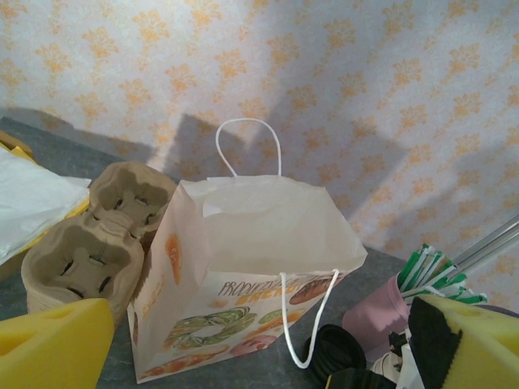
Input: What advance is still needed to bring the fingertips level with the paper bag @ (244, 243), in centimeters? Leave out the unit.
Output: 32.3
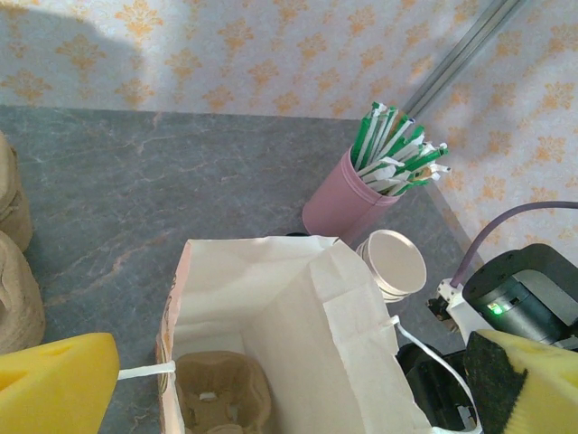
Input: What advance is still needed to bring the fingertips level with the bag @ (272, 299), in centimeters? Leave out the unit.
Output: 22.5
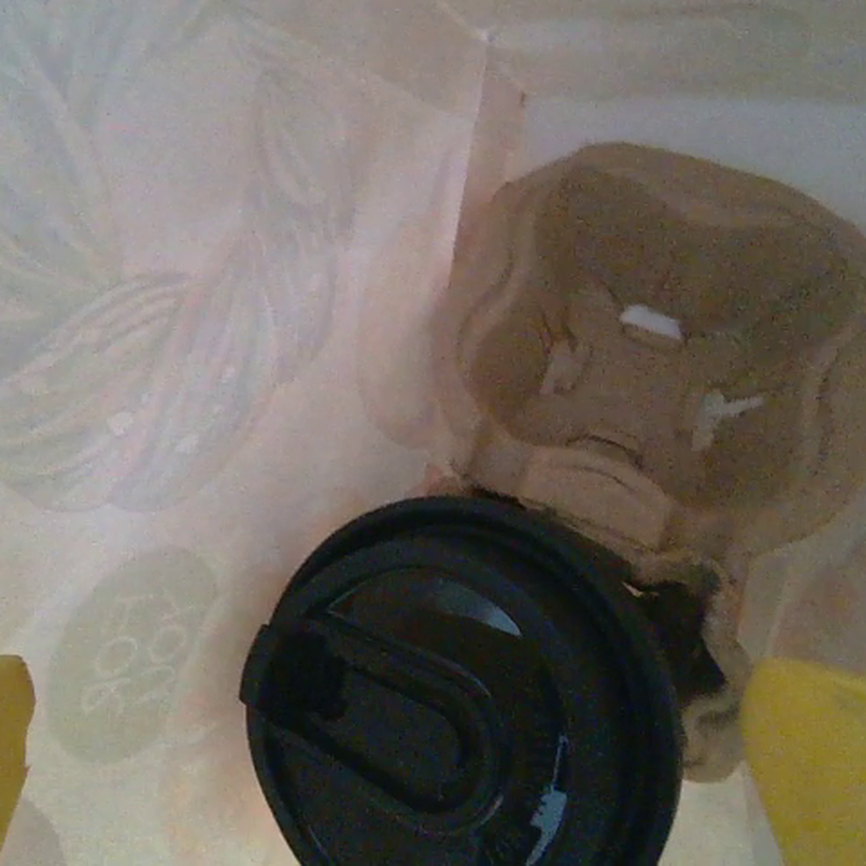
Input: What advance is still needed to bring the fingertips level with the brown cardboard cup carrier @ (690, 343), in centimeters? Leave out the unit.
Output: 17.5
